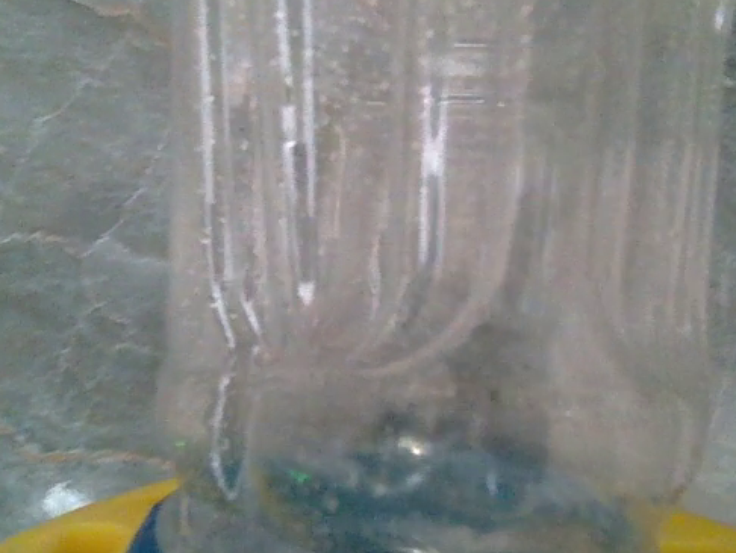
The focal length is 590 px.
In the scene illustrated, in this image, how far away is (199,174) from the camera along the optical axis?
0.363 ft

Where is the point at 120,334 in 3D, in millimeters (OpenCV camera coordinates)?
(-44, 10, 107)

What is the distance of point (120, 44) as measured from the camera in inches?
4.48

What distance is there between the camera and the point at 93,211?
0.111 m

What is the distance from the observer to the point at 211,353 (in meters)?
0.108

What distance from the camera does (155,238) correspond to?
10.9cm

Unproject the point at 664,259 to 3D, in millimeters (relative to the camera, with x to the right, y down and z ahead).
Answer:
(52, -3, 102)

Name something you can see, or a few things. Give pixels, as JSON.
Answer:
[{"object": "clear bottle", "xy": [438, 228]}]

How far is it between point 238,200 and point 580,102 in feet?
0.217

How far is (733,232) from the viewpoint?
100 mm

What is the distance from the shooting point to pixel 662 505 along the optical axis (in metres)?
0.097

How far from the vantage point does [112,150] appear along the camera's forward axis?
0.112 meters

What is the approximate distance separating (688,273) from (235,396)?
0.083 m

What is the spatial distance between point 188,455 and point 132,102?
0.065 meters

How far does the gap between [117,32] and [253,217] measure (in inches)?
1.72
